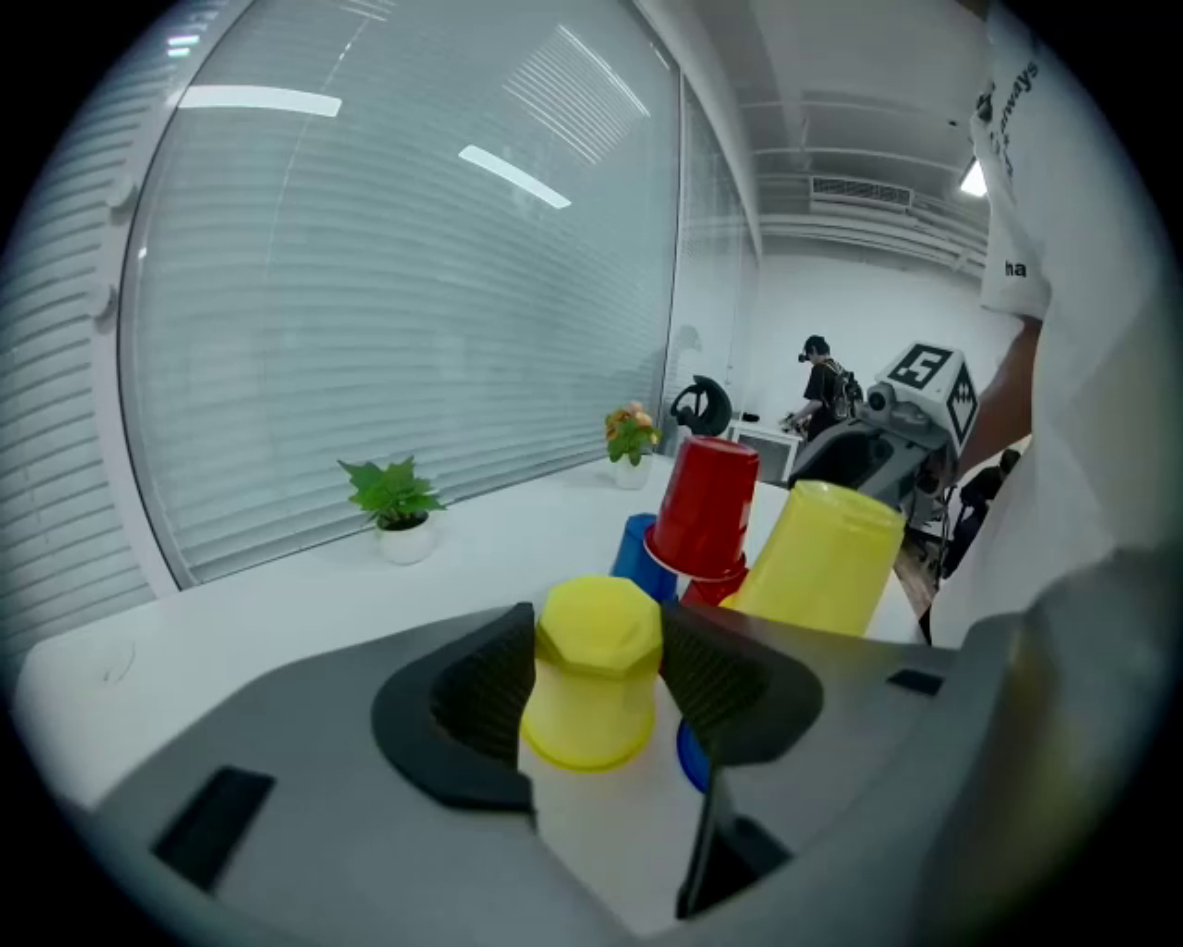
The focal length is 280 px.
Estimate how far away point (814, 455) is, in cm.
23.8
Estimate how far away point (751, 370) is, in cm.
243.7
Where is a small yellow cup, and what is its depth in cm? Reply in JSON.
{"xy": [594, 668], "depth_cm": 8.2}
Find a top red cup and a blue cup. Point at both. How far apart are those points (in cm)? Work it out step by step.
Top red cup: at (707, 504), depth ≈ 14.9 cm
Blue cup: at (636, 550), depth ≈ 21.7 cm
Offset in the image plane ≈ 5.4 cm
Depth offset = 21.7 - 14.9 = 6.8 cm
Total distance = √(offset in the image plane² + depth offset²) = √(5.4² + 6.8²) = 8.7 cm
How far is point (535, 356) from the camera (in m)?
0.457
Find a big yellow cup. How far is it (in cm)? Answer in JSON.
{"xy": [825, 553], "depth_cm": 7.9}
